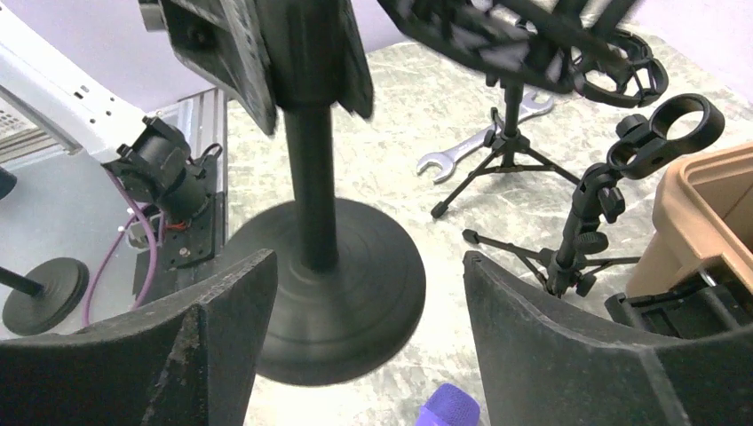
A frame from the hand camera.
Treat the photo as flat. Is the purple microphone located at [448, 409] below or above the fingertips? Below
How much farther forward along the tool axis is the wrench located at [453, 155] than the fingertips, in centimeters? 31.9 cm
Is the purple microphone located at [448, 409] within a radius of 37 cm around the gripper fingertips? Yes
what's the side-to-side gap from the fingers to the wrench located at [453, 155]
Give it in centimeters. 10.0 cm right
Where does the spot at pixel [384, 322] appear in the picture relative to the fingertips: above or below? Below
